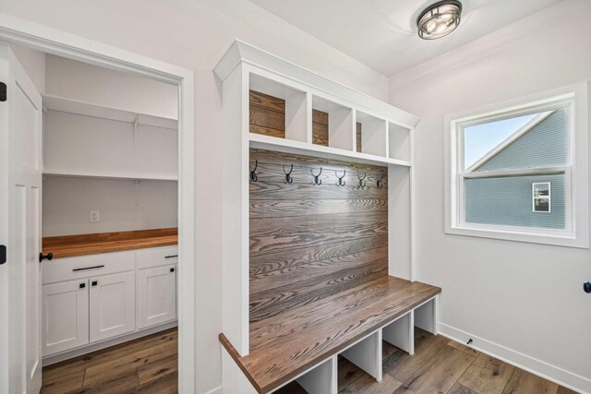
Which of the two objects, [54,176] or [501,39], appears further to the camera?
[54,176]

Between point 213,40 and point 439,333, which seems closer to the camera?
point 213,40

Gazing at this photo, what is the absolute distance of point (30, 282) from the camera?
141 centimetres

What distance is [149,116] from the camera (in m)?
2.47

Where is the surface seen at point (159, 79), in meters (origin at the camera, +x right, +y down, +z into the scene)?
(-0.78, -0.67, 1.40)

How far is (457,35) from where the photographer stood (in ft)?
6.56

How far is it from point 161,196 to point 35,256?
1.44 metres

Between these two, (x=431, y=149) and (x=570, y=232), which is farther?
(x=431, y=149)

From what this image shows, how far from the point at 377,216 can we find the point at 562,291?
4.48 feet

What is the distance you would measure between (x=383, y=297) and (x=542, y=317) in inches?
42.1

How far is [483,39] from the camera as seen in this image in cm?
201

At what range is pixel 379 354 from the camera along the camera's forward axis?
1.74 meters

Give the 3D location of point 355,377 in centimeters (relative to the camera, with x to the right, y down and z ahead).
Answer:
(43, 131, 178)

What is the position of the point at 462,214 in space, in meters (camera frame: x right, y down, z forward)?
(1.52, 0.16, 2.25)

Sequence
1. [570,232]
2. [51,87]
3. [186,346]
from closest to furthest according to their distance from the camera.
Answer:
[186,346] → [570,232] → [51,87]

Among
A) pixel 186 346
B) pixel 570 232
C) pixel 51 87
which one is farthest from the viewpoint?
pixel 51 87

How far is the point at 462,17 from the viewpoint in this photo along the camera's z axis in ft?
5.89

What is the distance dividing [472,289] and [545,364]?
596 mm

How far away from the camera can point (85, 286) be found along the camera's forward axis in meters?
2.04

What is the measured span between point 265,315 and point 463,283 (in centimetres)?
174

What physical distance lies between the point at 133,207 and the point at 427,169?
309 cm

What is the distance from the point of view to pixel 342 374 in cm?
182

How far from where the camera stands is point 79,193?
2416 mm
